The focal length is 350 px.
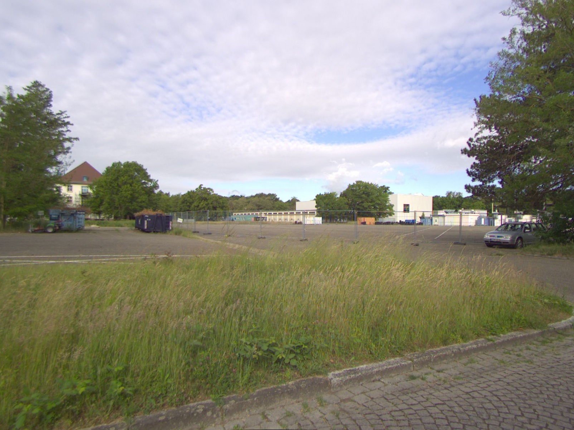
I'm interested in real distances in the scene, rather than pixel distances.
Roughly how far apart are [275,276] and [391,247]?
2994 millimetres

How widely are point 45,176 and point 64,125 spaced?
67546 mm

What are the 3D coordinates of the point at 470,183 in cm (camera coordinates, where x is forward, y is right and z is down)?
(2500, 1274, -212)

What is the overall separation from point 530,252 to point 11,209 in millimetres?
31362

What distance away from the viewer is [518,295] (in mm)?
6139

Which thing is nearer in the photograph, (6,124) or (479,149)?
(479,149)

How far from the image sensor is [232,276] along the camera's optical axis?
6407 millimetres

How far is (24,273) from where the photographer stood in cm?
643

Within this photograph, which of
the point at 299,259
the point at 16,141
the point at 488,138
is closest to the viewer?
the point at 299,259

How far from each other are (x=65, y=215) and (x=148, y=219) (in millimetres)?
6362

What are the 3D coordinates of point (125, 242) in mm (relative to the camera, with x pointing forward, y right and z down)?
(17412, -8109, 1328)

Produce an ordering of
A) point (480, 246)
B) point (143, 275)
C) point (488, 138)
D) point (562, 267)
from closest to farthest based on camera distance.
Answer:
point (143, 275) → point (562, 267) → point (480, 246) → point (488, 138)

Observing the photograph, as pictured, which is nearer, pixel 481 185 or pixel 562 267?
pixel 562 267

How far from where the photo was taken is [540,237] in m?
18.7

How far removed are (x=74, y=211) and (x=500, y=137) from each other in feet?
101

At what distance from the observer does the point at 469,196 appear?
25.7 metres

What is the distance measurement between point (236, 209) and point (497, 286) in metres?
22.7

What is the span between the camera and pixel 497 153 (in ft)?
77.4

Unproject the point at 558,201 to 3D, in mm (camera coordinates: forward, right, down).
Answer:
(18020, 13523, -626)

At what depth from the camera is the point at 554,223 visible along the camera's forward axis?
1764cm

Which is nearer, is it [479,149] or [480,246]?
[480,246]

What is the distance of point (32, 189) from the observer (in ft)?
90.2

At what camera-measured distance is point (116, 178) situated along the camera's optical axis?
2929 inches
